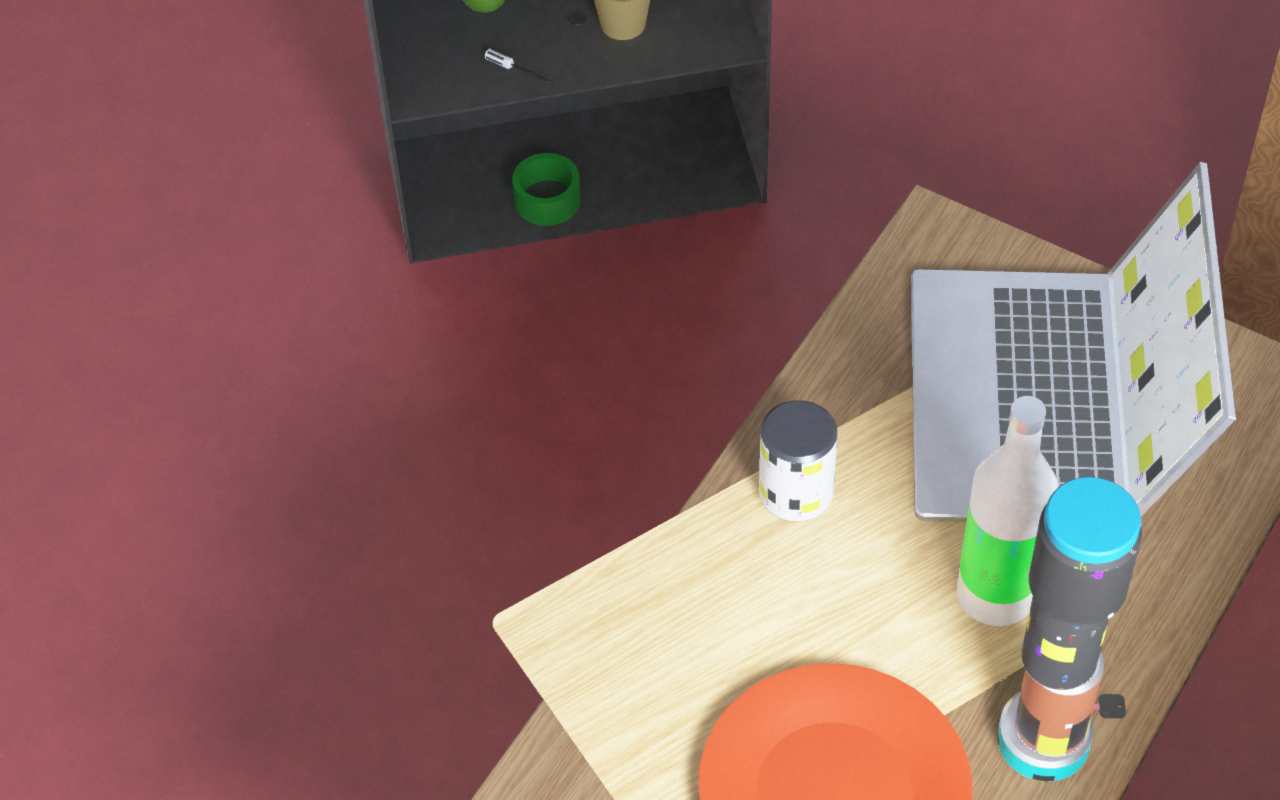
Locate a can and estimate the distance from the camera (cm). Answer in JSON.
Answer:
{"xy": [797, 460], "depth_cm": 233.5}

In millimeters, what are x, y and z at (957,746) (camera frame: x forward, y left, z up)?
(2248, -291, -318)

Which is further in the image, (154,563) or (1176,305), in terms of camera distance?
(154,563)

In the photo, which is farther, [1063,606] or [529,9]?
[529,9]

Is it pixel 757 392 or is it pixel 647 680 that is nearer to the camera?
pixel 647 680

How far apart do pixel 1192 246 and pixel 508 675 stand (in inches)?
43.11

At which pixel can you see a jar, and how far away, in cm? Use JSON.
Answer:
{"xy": [1085, 551], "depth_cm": 194.0}

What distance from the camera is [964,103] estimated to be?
3630 mm

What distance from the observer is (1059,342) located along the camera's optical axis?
2529 millimetres

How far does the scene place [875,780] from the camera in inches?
88.54

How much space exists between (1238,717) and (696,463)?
0.769m

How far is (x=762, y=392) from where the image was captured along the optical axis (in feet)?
10.916

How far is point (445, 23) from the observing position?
10.960ft

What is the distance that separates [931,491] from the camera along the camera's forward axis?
242.5 cm

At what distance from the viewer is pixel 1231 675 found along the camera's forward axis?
3053 millimetres

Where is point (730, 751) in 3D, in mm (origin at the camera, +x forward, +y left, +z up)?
(2258, -83, -324)

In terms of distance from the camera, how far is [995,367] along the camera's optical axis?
2513mm

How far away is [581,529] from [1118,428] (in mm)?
937

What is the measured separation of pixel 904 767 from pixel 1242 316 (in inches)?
48.19
